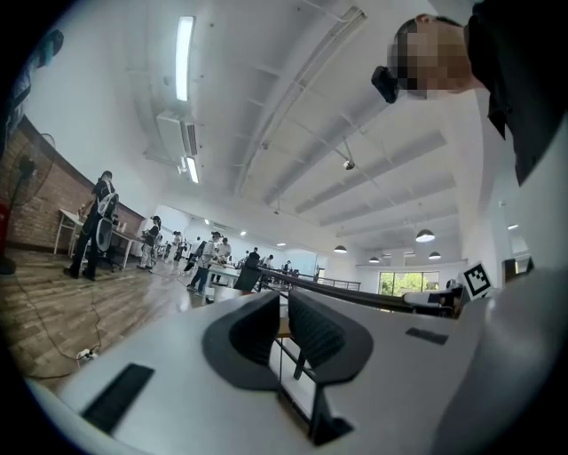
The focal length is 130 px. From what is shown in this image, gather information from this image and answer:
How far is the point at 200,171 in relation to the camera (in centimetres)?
368.9

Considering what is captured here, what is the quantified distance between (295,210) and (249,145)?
11.106 feet

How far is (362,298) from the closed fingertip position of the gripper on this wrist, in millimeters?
827

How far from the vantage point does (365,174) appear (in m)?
2.324

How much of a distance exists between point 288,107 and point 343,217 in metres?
4.297

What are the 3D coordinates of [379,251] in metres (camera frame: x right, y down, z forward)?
(4.450, 1.281, 5.401)

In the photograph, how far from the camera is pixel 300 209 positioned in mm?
5408

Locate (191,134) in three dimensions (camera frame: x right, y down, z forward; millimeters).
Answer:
(-1636, -1589, 1815)

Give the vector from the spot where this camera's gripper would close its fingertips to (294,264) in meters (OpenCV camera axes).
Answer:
(0.404, 1.550, 5.121)

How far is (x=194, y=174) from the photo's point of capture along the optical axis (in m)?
3.007

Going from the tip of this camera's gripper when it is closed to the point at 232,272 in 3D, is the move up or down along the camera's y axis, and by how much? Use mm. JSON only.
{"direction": "down", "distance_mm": 1005}

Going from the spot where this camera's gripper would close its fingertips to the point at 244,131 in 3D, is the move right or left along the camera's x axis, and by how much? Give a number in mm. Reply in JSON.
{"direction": "left", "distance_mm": 827}

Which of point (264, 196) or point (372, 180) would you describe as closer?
point (372, 180)

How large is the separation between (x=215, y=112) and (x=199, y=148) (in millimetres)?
1274

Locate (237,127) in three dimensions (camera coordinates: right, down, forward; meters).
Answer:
(-0.953, -1.991, 2.308)

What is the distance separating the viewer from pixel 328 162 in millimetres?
3022

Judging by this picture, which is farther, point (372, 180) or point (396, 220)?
point (396, 220)

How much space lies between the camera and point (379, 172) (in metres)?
2.798

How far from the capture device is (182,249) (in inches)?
178.90

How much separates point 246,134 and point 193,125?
1.111 meters

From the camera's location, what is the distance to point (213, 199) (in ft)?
15.008

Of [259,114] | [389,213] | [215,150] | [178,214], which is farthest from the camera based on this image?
[178,214]

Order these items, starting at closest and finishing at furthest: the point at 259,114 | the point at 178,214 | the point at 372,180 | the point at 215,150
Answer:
the point at 259,114
the point at 372,180
the point at 215,150
the point at 178,214

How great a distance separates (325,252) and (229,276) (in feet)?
14.239

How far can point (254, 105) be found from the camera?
184.2 cm

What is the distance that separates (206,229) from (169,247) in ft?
5.771

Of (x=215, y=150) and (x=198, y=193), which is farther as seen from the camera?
(x=198, y=193)
